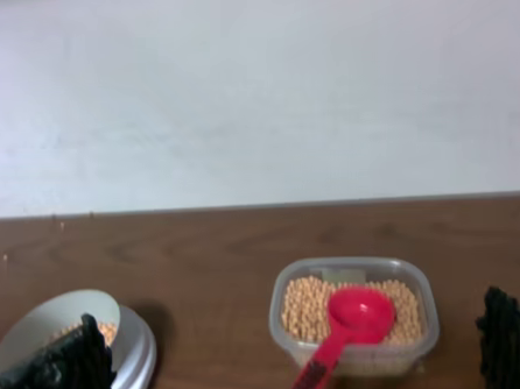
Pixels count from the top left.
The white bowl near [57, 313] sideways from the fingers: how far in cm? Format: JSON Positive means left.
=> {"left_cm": 24.5}
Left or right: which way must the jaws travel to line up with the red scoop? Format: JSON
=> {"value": "right"}
